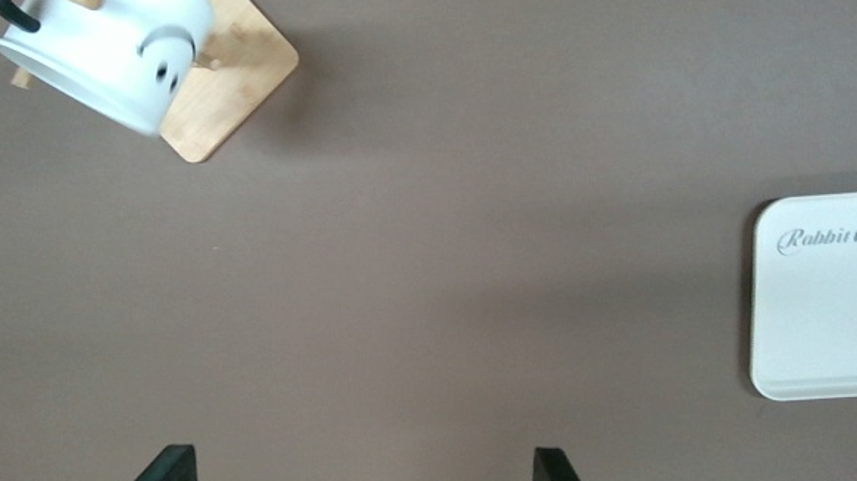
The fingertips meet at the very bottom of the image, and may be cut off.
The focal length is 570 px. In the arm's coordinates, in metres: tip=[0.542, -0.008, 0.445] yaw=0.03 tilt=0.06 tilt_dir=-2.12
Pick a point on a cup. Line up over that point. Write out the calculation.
Cup: at (110, 41)
Spot straight below the gripper: (406, 262)
Gap right in the image ≈ -0.144 m
Gap up in the image ≈ 0.161 m
Image right, in the arm's axes = (cos(yaw), sin(yaw)) = (cos(0.03), sin(0.03)) = (1.000, 0.030)
Image up, in the arm's axes = (-sin(yaw), cos(yaw)) = (-0.030, 1.000)
Move = gap right × image right + gap up × image up = -0.144 × (1.000, 0.030) + 0.161 × (-0.030, 1.000) = (-0.149, 0.157) m
New position = tip + move = (0.542, -0.008) + (-0.149, 0.157) = (0.393, 0.149) m
Length of the move = √((-0.149)² + 0.157²) = 0.216 m
Lined up before the move (within 0.02 m)? 0.216 ≥ 0.02, so no
